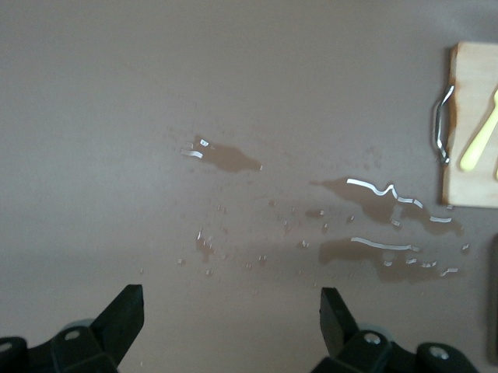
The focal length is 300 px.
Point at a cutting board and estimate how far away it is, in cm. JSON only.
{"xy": [475, 60], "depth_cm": 43.8}
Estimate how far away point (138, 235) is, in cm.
42.8
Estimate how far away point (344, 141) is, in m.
0.441
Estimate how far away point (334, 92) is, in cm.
44.0
